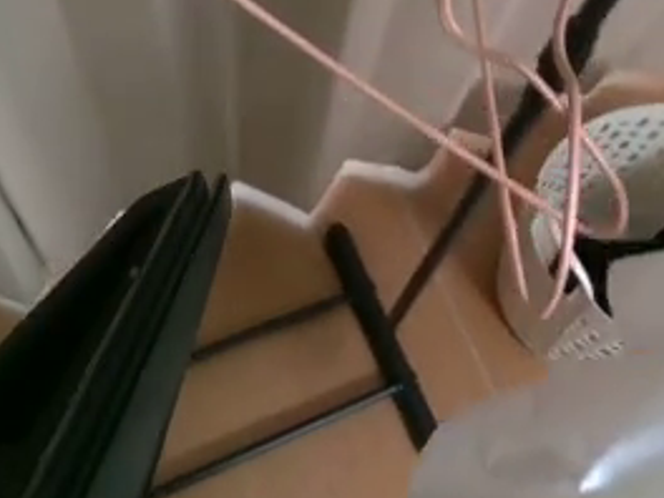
the spot at pixel (328, 426) range from camera (m): 1.30
the spot at pixel (335, 147) depth (from camera) (m): 1.29
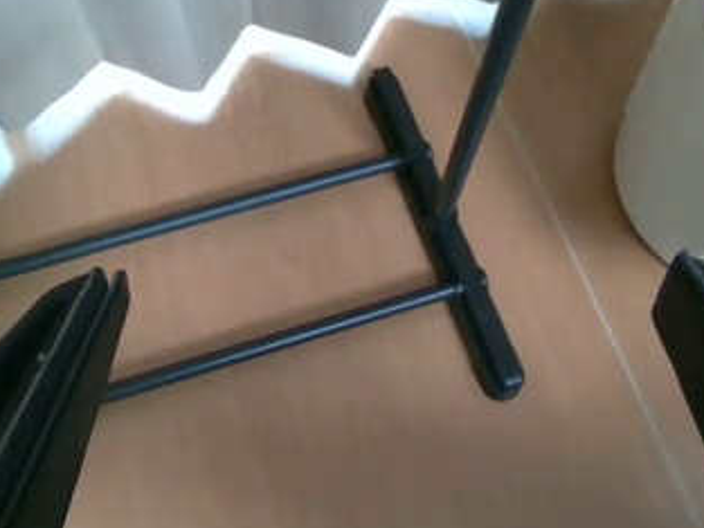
the spot at pixel (241, 43) range from camera (m): 0.93
the spot at pixel (405, 246) depth (from camera) (m): 0.83
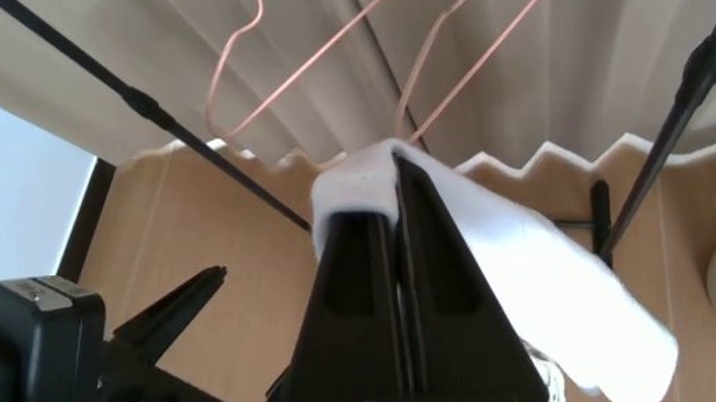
the spot at pixel (713, 162) range from camera (m): 1.16
the spot at pixel (236, 232) depth (from camera) (m): 1.61
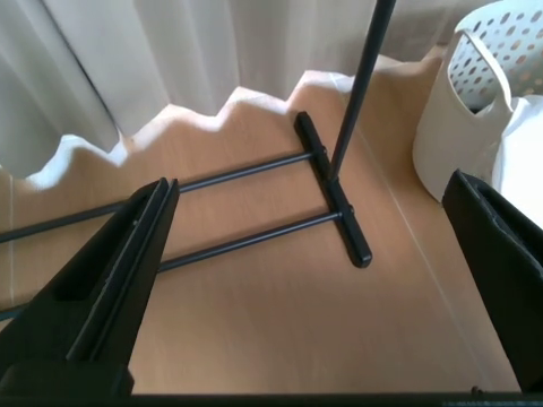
the spot at pixel (356, 284) range from camera (m): 0.77
the spot at pixel (227, 158) depth (from camera) (m): 0.91
